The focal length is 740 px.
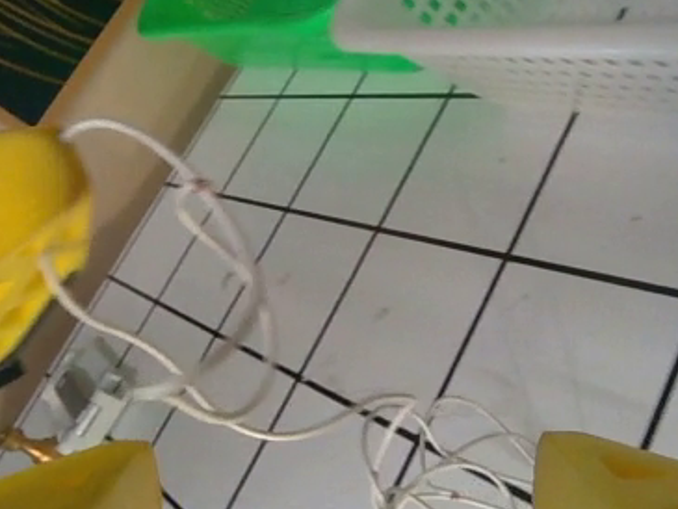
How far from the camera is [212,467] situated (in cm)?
44.3

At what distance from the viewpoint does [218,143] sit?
25.85 inches

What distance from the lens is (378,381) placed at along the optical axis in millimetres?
389

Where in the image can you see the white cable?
[450, 493]

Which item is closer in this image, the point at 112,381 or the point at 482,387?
the point at 482,387

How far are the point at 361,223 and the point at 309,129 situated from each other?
131mm

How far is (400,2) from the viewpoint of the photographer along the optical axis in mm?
399

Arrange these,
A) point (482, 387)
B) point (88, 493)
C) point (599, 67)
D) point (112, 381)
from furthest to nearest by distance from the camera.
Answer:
point (112, 381), point (482, 387), point (599, 67), point (88, 493)

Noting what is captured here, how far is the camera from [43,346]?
0.716 meters

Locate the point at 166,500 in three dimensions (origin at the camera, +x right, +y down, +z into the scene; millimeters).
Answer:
(-106, 149, 455)

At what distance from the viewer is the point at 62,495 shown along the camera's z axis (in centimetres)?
7.6

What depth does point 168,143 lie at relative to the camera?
0.755 metres

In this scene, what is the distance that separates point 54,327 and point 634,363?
57.8 cm

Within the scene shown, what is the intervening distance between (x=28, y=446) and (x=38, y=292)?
1.466 feet

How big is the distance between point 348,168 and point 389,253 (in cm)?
9.3

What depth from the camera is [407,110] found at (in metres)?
0.489

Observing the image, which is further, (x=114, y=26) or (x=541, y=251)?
(x=114, y=26)

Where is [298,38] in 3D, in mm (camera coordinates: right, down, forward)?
(-27, -141, 469)
